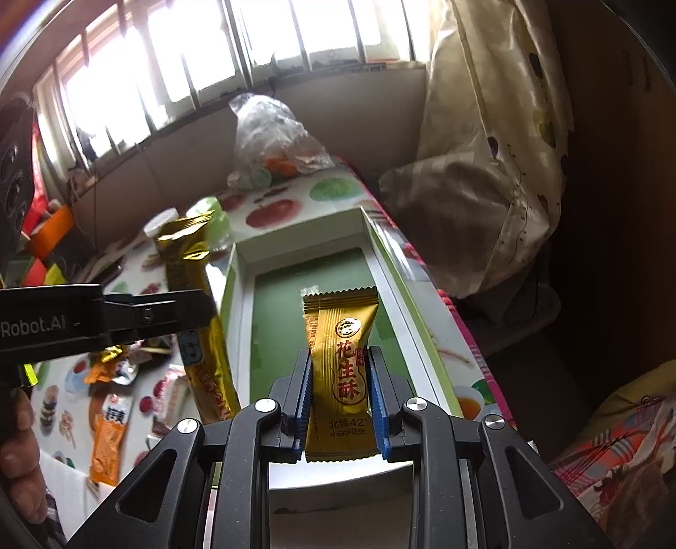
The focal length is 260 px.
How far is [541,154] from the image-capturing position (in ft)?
1.066

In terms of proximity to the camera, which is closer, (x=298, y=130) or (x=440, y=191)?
(x=298, y=130)

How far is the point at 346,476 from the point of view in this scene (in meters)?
0.127

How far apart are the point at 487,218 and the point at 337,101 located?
1.420 feet

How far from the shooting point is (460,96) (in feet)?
1.429

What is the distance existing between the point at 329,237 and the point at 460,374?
0.196 metres

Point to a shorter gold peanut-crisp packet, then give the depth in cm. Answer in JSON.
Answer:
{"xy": [340, 372], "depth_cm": 10.2}

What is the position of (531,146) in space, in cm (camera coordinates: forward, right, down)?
(33.1, 36.4, -26.4)

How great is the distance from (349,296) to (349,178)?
1.191 ft

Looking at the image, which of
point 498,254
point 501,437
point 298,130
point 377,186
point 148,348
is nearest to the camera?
point 501,437

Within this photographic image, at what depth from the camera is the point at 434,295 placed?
21.4cm

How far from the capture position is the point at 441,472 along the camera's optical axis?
4.7cm

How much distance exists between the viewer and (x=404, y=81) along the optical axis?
48.4 cm

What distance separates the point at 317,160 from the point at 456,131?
361 millimetres

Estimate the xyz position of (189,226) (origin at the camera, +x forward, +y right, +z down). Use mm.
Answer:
(121, -80, -33)

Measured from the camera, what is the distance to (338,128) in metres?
0.547

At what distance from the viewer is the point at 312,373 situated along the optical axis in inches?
4.09

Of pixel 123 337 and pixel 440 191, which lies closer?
pixel 123 337
